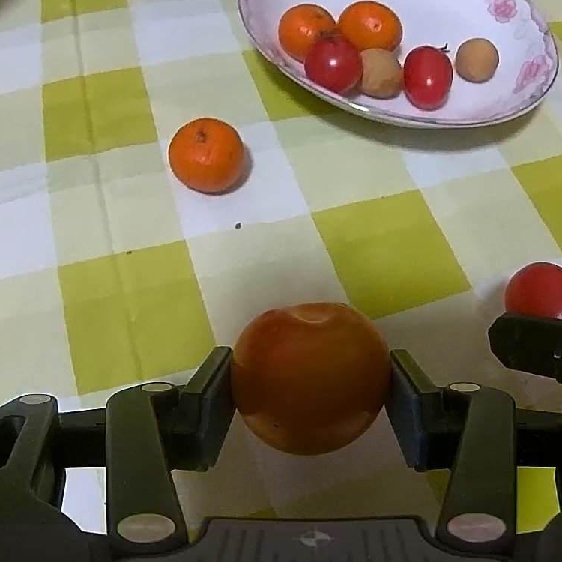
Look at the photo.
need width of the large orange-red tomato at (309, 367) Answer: 3.8cm
